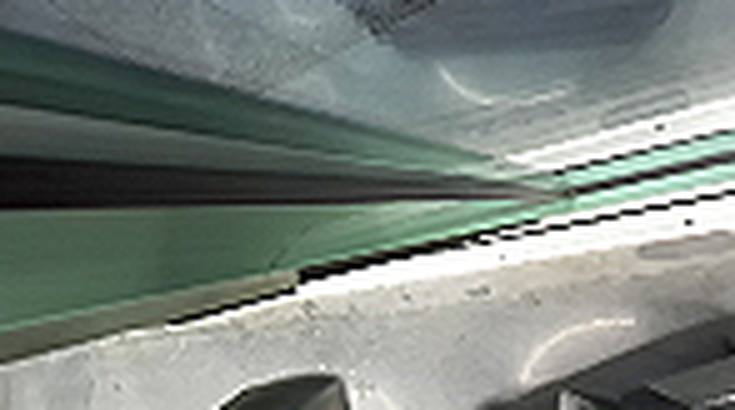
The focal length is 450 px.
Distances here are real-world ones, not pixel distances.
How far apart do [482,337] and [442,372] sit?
0.151 m

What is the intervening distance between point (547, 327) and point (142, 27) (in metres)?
1.077

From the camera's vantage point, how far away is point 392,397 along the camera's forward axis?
4.140ft

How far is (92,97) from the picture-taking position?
0.144m

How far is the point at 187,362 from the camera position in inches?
68.39

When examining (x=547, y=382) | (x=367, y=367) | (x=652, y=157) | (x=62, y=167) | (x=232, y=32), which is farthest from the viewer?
(x=367, y=367)

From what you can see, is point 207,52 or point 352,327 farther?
point 352,327

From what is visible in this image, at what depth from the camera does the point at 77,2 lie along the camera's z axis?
4.69 inches

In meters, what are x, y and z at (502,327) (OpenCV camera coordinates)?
(0.325, 0.295, 1.098)

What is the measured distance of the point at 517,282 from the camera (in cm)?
107.8

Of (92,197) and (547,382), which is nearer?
(92,197)

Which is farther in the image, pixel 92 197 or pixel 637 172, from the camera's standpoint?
pixel 637 172

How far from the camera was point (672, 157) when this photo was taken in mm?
666

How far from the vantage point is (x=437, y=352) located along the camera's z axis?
1.189 metres

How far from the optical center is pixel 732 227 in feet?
2.819

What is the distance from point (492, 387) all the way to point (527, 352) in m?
0.131

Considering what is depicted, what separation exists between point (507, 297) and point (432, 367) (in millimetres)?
284

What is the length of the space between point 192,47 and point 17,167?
6.6 centimetres

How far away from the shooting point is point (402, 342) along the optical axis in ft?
4.087

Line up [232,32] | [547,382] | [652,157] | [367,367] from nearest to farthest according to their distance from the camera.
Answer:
[232,32], [652,157], [547,382], [367,367]

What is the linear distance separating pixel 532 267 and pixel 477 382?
1.063ft

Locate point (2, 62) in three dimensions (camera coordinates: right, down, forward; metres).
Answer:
(-0.099, -0.039, 0.121)

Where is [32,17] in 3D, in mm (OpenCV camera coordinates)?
(-90, -50, 119)
